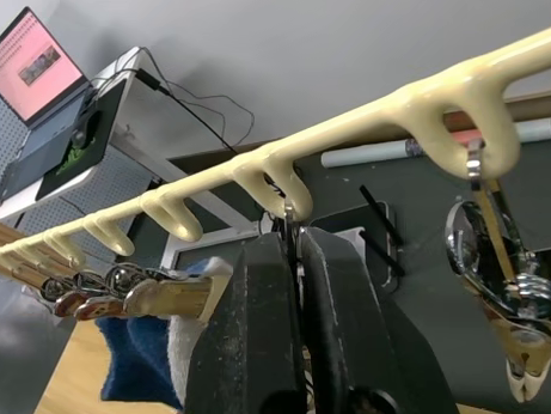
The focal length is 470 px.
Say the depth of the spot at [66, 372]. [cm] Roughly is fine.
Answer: 59
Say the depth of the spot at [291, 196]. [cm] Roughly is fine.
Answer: 10
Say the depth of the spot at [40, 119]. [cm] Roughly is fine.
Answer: 127
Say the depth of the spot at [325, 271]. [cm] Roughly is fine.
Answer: 8
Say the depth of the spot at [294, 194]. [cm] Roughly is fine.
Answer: 10
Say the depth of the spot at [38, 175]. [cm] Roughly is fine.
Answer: 110
